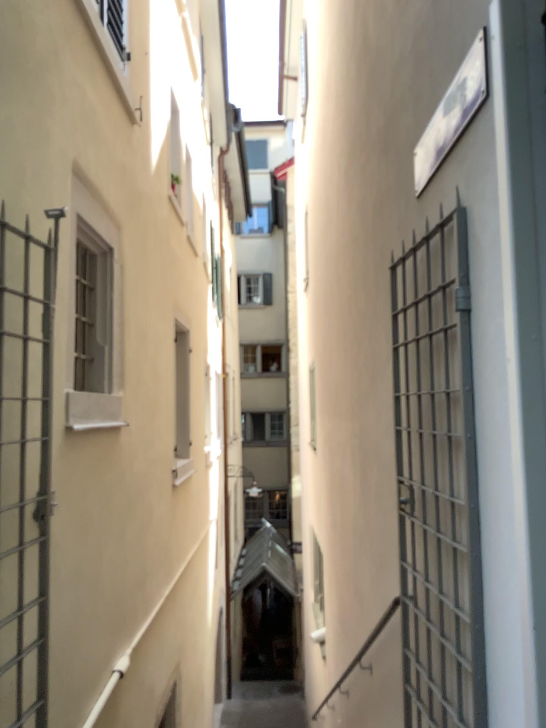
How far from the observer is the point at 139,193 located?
4535mm

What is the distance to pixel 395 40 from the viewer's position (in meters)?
2.97

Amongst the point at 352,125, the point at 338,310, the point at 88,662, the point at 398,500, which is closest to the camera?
the point at 398,500

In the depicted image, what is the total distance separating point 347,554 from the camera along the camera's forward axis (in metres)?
4.63

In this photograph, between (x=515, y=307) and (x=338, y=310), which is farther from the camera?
(x=338, y=310)

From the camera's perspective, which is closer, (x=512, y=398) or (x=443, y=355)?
(x=512, y=398)

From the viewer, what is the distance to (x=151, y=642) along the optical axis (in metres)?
4.64

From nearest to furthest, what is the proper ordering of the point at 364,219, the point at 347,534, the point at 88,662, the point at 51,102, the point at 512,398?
the point at 512,398, the point at 51,102, the point at 88,662, the point at 364,219, the point at 347,534

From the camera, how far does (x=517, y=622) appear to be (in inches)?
61.8

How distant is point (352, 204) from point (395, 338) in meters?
1.71

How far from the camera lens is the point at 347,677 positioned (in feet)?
14.4

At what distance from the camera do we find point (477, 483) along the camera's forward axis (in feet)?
6.14

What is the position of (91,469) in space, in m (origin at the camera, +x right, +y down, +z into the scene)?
(-1.01, 0.59, 3.31)

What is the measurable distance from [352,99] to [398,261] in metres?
1.99

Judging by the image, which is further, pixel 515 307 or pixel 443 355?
pixel 443 355

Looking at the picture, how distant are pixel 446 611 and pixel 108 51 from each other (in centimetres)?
349

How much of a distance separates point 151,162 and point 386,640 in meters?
3.93

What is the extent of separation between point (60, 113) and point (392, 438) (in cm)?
237

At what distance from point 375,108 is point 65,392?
237cm

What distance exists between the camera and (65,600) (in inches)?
111

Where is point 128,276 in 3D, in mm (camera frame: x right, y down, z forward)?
(-1051, -619, 4320)

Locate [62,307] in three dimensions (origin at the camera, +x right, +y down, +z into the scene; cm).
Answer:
(-95, -25, 269)

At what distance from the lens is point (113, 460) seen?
3.75 m
